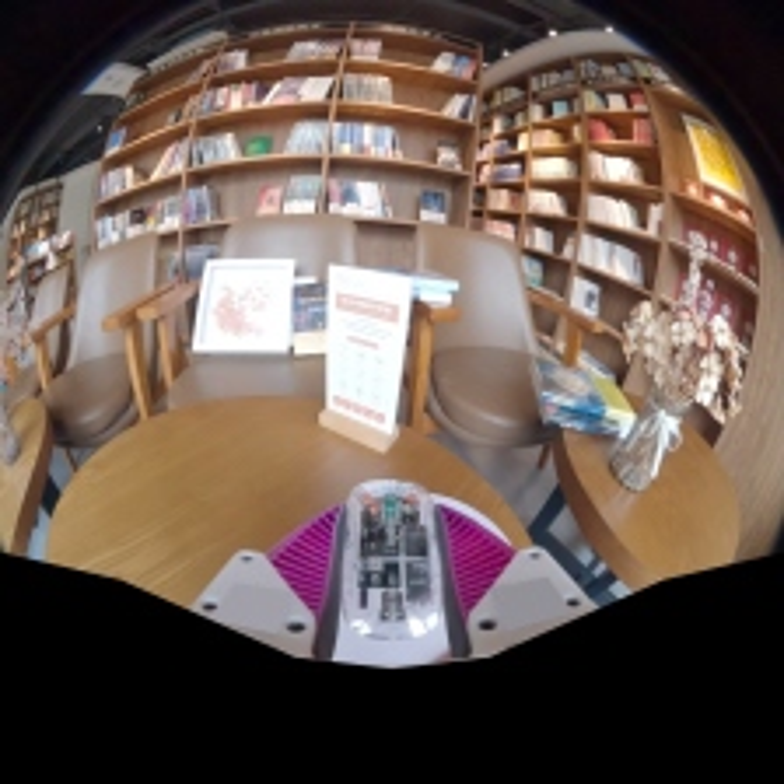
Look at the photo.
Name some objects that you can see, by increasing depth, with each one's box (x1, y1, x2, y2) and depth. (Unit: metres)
white menu sign: [326, 266, 410, 434]; 0.329 m
book: [592, 374, 637, 427]; 0.469 m
book: [536, 357, 606, 420]; 0.508 m
white picture frame: [192, 259, 294, 354]; 0.809 m
book: [294, 284, 329, 357]; 0.847 m
brown leather chair: [140, 214, 357, 410]; 0.870 m
brown leather chair: [410, 224, 556, 448]; 0.929 m
book: [284, 175, 322, 214]; 1.411 m
book: [438, 140, 462, 172]; 1.454 m
book: [256, 186, 284, 214]; 1.558 m
book: [420, 189, 448, 224]; 1.680 m
book: [570, 276, 602, 318]; 1.939 m
book: [522, 256, 542, 287]; 2.596 m

